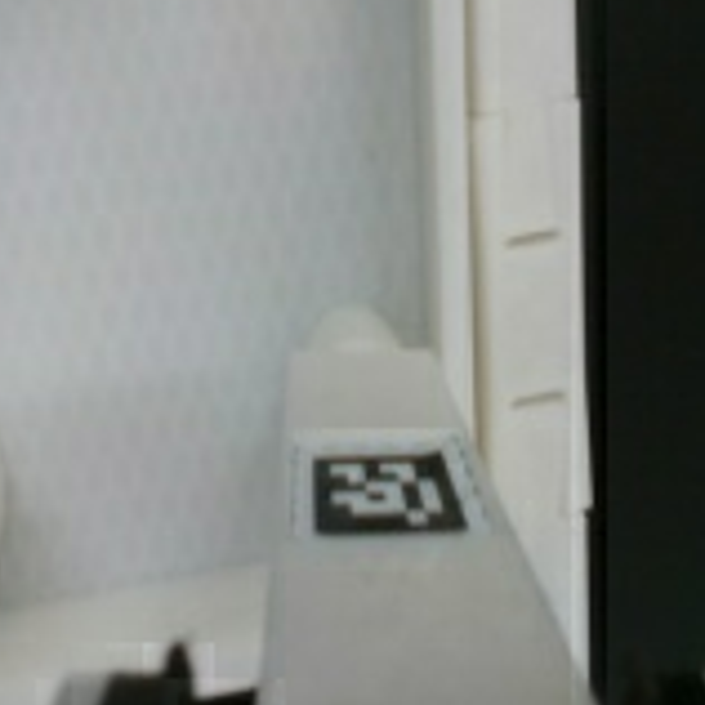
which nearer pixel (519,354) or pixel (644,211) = pixel (519,354)
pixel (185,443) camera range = 174 mm
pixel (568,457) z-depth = 151 mm
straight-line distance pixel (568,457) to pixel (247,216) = 80 mm
